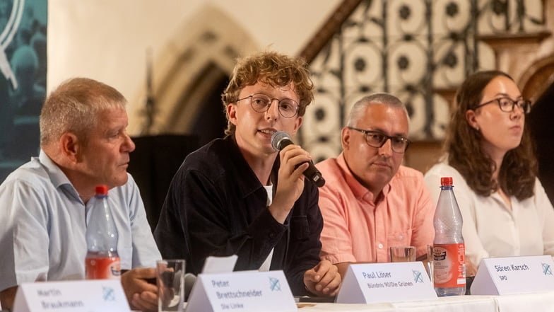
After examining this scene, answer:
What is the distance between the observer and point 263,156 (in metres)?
5.25

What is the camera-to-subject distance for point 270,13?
13.9m

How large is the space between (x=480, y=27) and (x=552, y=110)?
1.44 metres

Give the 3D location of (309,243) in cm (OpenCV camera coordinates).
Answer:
(10, 27, 557)

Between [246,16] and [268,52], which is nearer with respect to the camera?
[268,52]

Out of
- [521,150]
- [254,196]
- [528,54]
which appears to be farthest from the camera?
[528,54]

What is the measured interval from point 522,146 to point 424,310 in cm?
343

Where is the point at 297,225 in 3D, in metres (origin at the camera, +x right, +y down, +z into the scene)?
(0.06, 0.21, 5.52)

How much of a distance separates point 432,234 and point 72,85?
7.13ft

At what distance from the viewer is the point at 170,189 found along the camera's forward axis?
532 cm

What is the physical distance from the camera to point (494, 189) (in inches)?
279

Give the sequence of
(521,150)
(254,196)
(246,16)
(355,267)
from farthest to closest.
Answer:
(246,16)
(521,150)
(254,196)
(355,267)

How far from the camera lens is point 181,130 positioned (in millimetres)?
15406

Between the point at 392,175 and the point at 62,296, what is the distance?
10.2ft

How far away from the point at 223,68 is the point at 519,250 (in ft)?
27.0

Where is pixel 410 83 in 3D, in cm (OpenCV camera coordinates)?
(84, -46, 1156)

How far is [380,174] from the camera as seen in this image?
6.12 metres

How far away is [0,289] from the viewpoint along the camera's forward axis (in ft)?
14.0

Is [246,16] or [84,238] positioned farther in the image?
[246,16]

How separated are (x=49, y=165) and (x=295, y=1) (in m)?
9.29

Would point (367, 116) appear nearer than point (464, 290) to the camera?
No

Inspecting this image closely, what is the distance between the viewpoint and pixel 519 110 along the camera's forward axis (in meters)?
7.12

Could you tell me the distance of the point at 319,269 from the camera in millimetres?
4582
